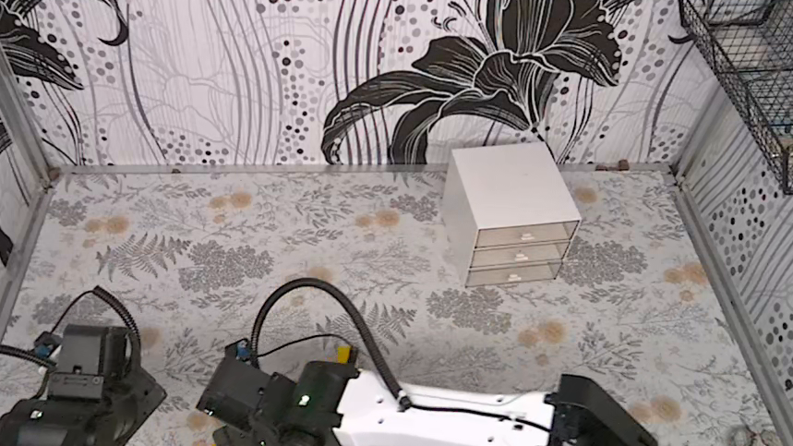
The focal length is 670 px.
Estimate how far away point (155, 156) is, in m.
1.259
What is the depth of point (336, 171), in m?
1.269
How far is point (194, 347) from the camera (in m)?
1.007
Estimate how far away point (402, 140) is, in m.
1.238
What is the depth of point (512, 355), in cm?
99.8
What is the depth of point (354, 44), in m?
1.087
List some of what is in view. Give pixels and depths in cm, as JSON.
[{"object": "white mini drawer cabinet", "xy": [511, 216], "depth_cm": 97.8}]
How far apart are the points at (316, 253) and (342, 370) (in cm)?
51.9
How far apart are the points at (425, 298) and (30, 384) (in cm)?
59.9
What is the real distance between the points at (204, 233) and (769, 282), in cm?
90.5
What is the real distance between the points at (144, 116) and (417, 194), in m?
0.501
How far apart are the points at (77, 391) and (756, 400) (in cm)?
90.0
